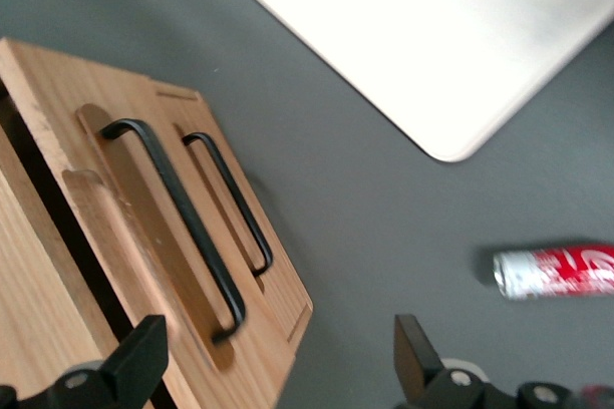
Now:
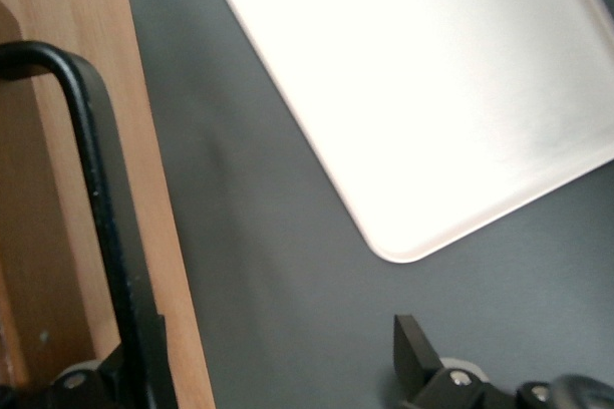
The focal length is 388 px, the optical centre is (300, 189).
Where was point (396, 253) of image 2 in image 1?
[451, 154]
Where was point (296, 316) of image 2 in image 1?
[388, 226]
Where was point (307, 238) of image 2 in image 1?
[379, 164]
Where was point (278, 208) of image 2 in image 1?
[351, 149]
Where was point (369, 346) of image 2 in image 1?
[451, 233]
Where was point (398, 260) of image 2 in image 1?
[455, 159]
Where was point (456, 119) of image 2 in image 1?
[467, 40]
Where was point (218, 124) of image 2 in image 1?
[290, 102]
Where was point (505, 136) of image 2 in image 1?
[509, 40]
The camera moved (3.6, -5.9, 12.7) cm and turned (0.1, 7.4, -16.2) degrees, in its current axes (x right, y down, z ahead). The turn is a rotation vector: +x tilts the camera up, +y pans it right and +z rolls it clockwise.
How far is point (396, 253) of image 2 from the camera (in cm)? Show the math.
In image 1: (451, 154)
Lens distortion: small
Without the rotation = (451, 154) rotated by (-0.1, -7.4, 16.2) degrees = (400, 191)
Parallax in y = 191 - 253 = -62 px
Pixels from centre = 191 - 189 = 2 px
Depth = (focal length * move down - pixels from centre * move ahead) / parallax = (388 * (-5.9) - 2 * 12.7) / (-62) = (-2289.2 - 25.4) / (-62) = -2314.6 / (-62) = 37.3 cm
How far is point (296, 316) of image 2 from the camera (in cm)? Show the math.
In image 1: (388, 226)
Lens distortion: small
Without the rotation = (388, 226) rotated by (-0.1, -7.4, 16.2) degrees = (324, 242)
Parallax in y = 242 - 316 = -74 px
Pixels from centre = 242 - 189 = 53 px
Depth = (focal length * move down - pixels from centre * move ahead) / parallax = (388 * (-5.9) - 53 * 12.7) / (-74) = (-2289.2 - 673.1) / (-74) = -2962.3 / (-74) = 40.0 cm
